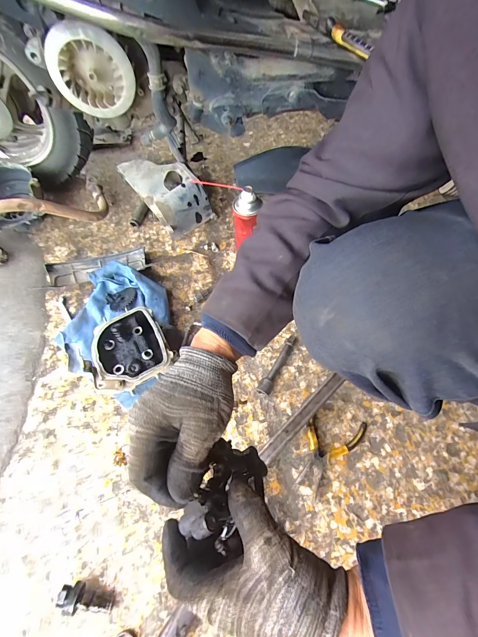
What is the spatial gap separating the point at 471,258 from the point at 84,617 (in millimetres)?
616

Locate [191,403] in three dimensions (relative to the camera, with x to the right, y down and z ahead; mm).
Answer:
(-36, 65, 222)

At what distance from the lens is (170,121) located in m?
0.523

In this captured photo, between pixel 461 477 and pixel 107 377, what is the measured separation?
593mm

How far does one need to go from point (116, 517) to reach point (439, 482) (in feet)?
1.675

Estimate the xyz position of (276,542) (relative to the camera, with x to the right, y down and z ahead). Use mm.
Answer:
(26, 158, 207)

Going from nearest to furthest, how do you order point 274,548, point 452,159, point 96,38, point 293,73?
point 452,159
point 274,548
point 96,38
point 293,73

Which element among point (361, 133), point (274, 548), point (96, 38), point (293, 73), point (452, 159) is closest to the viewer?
point (452, 159)

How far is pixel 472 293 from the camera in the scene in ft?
0.581

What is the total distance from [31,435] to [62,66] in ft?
1.984

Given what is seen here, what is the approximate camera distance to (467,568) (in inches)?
7.42

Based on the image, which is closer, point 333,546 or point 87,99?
point 333,546

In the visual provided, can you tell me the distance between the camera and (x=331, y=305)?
19.9 centimetres

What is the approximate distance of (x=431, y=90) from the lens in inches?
6.47

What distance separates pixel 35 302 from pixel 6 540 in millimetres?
423

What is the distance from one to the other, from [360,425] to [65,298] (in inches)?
25.20

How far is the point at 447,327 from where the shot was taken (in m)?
0.173

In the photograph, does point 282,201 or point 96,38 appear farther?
point 96,38

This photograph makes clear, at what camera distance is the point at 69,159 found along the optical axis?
700 mm

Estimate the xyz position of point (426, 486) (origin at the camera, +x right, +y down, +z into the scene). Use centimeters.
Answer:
(29.6, 26.6, 46.3)

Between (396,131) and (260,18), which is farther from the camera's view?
(260,18)

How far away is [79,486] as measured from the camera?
0.473 meters

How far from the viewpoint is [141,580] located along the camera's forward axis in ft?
1.375
